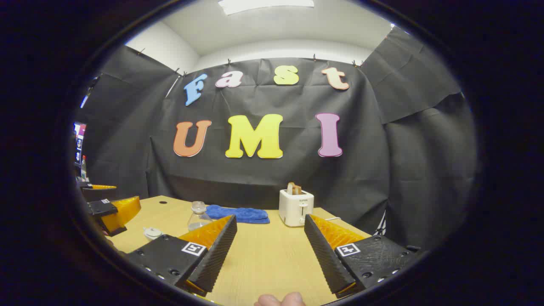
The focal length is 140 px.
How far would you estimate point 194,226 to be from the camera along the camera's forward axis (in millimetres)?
197

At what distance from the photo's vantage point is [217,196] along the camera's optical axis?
767 millimetres

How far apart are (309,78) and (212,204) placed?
1.276 meters

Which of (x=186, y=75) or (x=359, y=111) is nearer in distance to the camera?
(x=359, y=111)

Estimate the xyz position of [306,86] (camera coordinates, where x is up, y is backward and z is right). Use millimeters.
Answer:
(607, -889, 252)

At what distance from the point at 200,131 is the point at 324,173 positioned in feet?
2.905

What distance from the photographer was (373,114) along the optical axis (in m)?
0.724

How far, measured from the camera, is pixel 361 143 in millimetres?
715

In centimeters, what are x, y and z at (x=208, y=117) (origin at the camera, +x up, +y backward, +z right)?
(32.7, -89.1, -48.6)

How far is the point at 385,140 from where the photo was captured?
2.218ft

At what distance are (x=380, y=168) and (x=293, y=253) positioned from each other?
2.462 ft

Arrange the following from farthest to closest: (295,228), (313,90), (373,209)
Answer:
(313,90)
(373,209)
(295,228)

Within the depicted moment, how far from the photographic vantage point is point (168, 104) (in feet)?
3.141

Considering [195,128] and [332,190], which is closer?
[332,190]

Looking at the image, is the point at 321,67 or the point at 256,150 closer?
the point at 256,150

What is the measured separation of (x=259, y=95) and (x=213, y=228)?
0.986 m

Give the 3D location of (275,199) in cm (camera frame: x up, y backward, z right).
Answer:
(-28.6, -75.1, 1.2)

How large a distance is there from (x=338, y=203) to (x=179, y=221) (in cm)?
84.3

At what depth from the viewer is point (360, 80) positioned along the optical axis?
79.8cm

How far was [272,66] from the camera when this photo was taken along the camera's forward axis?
38.60 inches

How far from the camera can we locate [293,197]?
1.711 feet

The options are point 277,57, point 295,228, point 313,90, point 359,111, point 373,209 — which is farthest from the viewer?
point 277,57

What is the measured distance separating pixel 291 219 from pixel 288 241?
0.419 ft
